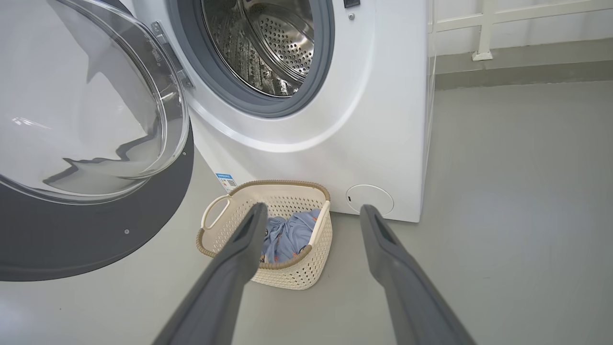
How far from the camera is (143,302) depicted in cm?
58.6

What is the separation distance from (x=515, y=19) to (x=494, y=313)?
982 mm

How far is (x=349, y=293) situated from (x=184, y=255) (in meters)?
0.484

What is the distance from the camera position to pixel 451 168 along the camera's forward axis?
625 mm

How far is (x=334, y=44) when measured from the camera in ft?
1.172

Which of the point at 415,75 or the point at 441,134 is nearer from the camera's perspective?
the point at 415,75

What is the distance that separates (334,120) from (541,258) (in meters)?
0.439

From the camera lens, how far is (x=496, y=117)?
735mm

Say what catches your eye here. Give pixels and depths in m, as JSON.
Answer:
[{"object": "white rail", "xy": [486, 29], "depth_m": 0.858}, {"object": "basket", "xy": [287, 273], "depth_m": 0.413}]

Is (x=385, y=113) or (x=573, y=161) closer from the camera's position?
(x=385, y=113)

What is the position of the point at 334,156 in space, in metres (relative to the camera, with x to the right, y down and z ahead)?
(0.057, -0.028, 0.480)

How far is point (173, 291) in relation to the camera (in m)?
0.588

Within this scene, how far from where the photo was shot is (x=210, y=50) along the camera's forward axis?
0.491m

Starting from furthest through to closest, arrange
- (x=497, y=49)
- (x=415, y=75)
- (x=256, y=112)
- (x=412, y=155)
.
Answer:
(x=497, y=49), (x=256, y=112), (x=412, y=155), (x=415, y=75)

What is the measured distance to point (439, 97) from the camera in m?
0.924

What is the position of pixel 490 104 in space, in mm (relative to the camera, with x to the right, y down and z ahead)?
(625, -223, 795)

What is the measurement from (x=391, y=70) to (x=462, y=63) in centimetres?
83.0

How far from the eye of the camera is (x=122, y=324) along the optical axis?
552 mm
